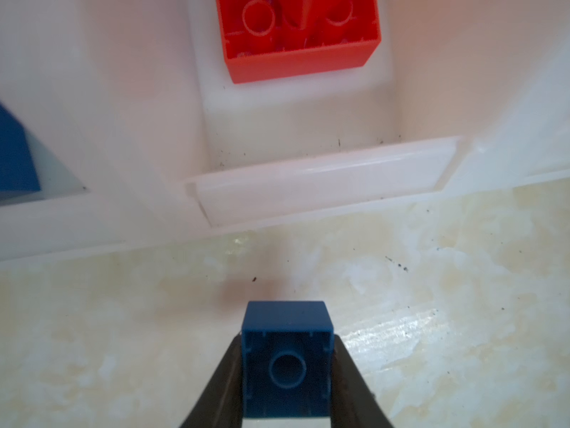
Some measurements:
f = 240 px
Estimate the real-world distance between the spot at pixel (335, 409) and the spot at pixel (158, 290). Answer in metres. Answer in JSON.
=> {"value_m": 0.096}
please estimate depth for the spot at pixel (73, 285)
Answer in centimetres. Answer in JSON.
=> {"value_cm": 12.3}
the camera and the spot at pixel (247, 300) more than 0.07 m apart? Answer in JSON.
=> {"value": true}
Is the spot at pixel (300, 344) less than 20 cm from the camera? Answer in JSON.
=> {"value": true}
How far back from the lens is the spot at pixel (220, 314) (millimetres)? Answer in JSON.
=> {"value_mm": 126}
